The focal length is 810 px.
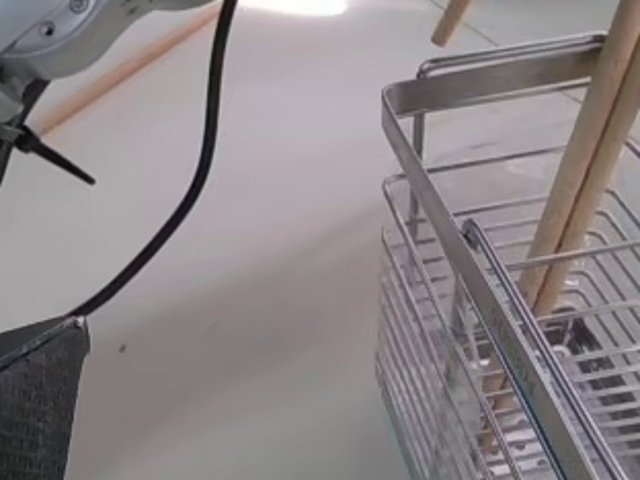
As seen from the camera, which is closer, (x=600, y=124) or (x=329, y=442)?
(x=600, y=124)

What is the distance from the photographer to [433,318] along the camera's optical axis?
0.856 feet

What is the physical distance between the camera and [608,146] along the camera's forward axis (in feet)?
0.823

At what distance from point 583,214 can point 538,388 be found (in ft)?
0.331

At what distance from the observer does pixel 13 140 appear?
0.247 metres

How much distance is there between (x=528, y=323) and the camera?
0.621 feet

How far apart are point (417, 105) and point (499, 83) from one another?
2.5 centimetres

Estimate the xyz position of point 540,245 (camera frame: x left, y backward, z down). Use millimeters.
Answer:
(-69, -265, 2)

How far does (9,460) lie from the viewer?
0.238 feet

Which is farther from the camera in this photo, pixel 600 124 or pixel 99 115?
pixel 99 115

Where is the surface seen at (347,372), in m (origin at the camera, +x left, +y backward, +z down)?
(-0.012, -0.344, 0.056)

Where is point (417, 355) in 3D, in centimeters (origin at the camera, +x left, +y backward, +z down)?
(-3.3, -27.9, 4.0)

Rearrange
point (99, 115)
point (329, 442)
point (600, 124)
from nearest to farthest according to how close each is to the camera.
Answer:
1. point (600, 124)
2. point (329, 442)
3. point (99, 115)

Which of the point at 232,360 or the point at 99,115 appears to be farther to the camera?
the point at 99,115

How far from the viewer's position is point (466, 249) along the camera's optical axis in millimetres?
217

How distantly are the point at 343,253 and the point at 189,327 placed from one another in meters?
0.085

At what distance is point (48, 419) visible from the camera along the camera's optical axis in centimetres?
8.4

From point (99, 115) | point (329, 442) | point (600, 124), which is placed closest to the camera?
point (600, 124)

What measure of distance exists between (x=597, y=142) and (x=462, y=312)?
0.223 ft

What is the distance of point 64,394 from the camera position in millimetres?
91

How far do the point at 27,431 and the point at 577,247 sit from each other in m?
0.218

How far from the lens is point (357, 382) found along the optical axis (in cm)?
34.1
